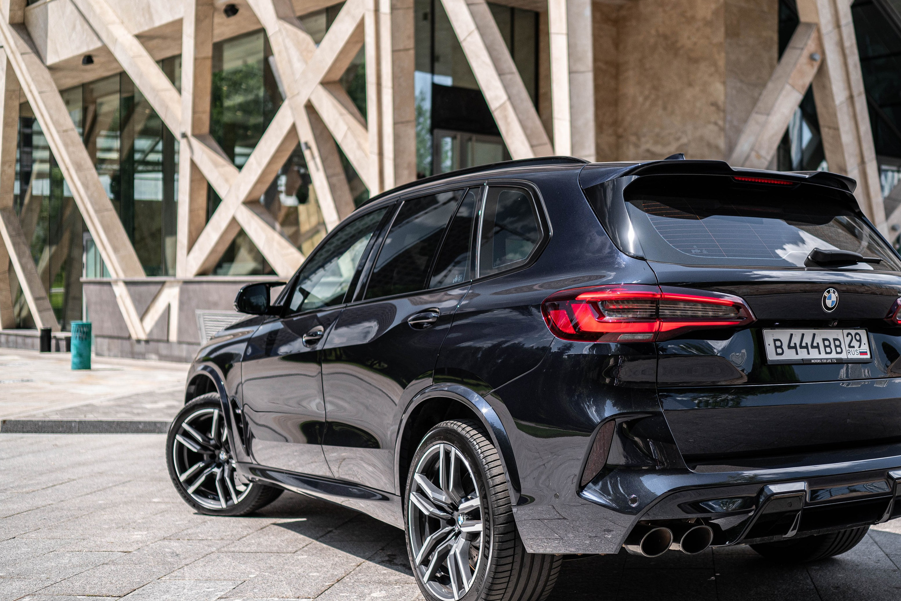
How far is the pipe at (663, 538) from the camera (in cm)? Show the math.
Endpoints: (625, 542), (713, 539)
True span ≈ 28.2 cm
Span in pixels = √((713 - 625)² + (542 - 539)²) = 88 px
Focal length ≈ 1150 px
Distance = focal length × true span / span in pixels = 1150 × 28.2 / 88 = 368.5 cm
